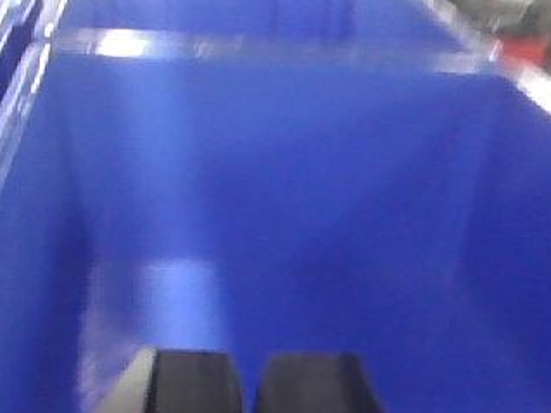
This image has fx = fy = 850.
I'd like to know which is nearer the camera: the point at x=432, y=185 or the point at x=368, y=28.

The point at x=432, y=185.

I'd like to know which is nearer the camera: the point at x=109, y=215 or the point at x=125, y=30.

The point at x=109, y=215.

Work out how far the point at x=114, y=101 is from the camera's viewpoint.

Approx. 59.7 cm.

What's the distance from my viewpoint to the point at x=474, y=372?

Approx. 56.9 cm.

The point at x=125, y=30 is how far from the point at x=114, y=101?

Approx. 45.2 cm.

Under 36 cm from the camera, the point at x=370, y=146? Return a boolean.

False

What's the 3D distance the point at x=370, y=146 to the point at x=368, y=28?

Approx. 35.6 cm.

